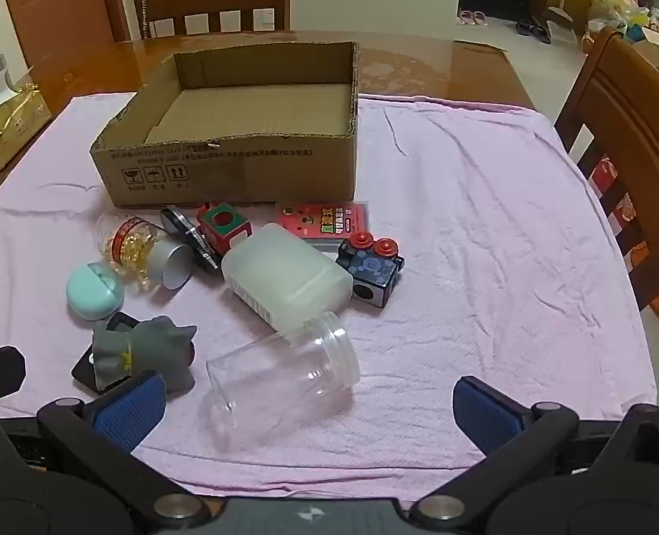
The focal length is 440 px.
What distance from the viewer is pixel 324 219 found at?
40.4cm

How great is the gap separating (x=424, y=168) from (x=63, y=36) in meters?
2.07

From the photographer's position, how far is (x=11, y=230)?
415 millimetres

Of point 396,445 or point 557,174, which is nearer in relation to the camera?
point 396,445

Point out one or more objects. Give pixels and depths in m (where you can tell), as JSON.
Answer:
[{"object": "grey figurine", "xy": [146, 348], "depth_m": 0.278}, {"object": "pink cloth", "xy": [476, 246], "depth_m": 0.392}, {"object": "red card", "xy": [326, 219], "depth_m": 0.404}, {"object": "clear jar", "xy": [281, 378]}, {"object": "capsule bottle", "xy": [140, 246], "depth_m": 0.347}, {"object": "teal case", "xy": [93, 289], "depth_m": 0.341}]

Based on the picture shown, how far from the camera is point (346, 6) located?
2005 mm

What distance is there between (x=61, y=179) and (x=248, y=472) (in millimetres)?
419

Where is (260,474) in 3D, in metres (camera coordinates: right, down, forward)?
(-0.044, 0.134, 0.266)

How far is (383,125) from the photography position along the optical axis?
0.52m

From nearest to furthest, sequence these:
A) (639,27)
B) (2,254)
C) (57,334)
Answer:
(57,334) < (2,254) < (639,27)

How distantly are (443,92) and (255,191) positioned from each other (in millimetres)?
344

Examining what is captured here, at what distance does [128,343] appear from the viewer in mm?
277

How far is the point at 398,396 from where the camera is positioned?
0.999ft

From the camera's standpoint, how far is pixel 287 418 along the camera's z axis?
0.961 feet

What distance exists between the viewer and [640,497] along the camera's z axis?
0.05m

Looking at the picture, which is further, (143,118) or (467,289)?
(143,118)

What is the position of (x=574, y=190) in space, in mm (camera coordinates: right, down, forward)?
(276, -87, 445)

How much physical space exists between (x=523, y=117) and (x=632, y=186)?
17.6 cm
